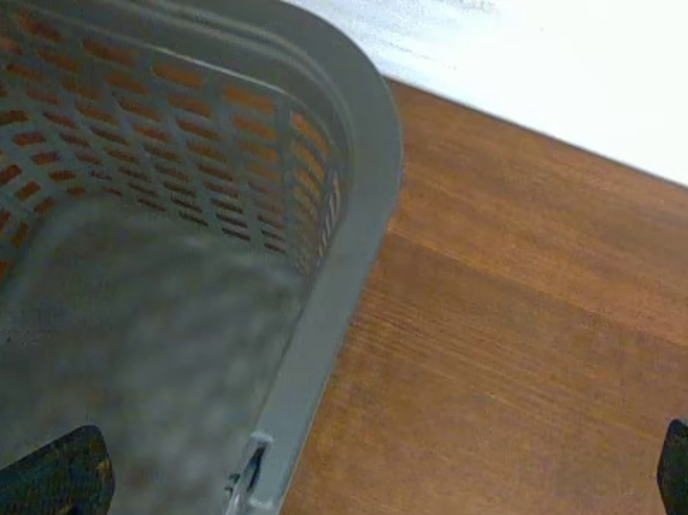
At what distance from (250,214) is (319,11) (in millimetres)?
224

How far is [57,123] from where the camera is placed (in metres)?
0.379

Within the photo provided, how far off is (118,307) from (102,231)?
0.215 feet

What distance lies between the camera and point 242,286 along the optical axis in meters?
0.453

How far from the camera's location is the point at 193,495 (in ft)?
1.340

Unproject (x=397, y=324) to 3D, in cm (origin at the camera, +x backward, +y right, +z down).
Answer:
(-46.9, 4.6, 5.6)

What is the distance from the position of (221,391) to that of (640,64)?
0.402 metres

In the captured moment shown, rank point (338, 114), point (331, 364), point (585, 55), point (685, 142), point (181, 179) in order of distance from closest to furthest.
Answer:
point (331, 364) → point (338, 114) → point (181, 179) → point (585, 55) → point (685, 142)

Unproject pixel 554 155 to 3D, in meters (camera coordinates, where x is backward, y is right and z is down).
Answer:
(-0.513, 0.199, -0.096)

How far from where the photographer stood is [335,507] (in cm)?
42.8

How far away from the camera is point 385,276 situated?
0.481 meters

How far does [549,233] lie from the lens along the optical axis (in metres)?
0.491

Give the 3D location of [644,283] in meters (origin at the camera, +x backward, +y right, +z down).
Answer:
(-0.476, 0.266, 0.023)

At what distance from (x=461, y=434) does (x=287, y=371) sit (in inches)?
12.00

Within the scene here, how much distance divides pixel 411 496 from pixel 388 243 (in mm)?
207

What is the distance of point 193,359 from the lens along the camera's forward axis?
1.434 ft

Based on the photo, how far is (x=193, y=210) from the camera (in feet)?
1.431

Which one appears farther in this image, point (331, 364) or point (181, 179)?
point (181, 179)

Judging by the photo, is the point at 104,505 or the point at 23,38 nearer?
the point at 104,505

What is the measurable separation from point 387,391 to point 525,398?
11.4cm

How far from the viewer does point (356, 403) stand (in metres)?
0.450

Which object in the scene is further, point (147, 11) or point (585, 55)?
point (585, 55)

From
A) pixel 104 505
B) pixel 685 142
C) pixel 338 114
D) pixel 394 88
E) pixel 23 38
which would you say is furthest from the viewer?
pixel 394 88
